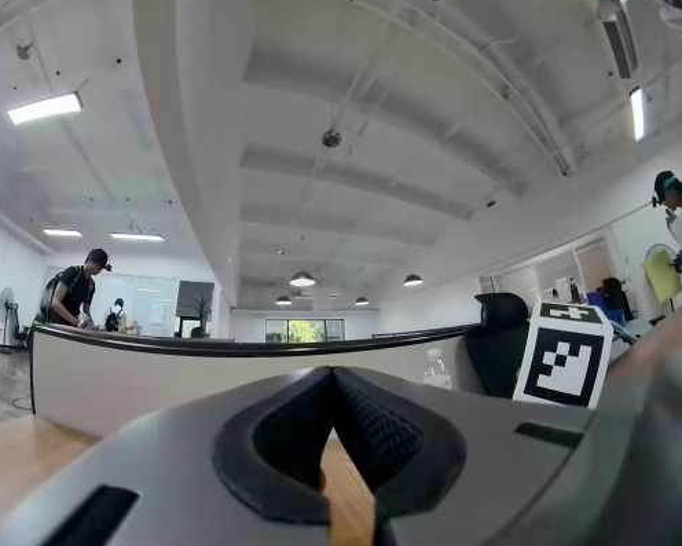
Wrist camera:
1. Which is nearer in depth, the spot at (216,241) or the spot at (395,211)?
1) the spot at (395,211)
2) the spot at (216,241)
2)
2. Given 10 m, is the spot at (389,259) nearer the camera than that?
1) Yes
2) No
1)
3. between the spot at (315,157) and the spot at (443,217) which is further from camera
1) the spot at (315,157)
2) the spot at (443,217)
2)
4. Relative to the spot at (428,150), how far back does the spot at (443,184) sit?
1) 1.2 m
2) 0.8 m
2)
5. So how far is the spot at (443,217) from the spot at (216,241)?
1) 4.7 m
2) 2.3 m
1)
6. Next, the distance between the spot at (389,259) and the spot at (428,150).
1) 8.0 m
2) 1.7 m
3) 0.8 m
4) 3.7 m
4)
7. how far between the spot at (443,184) and the spot at (315,157)
1) 1.2 m
2) 2.5 m
3) 1.7 m
2)
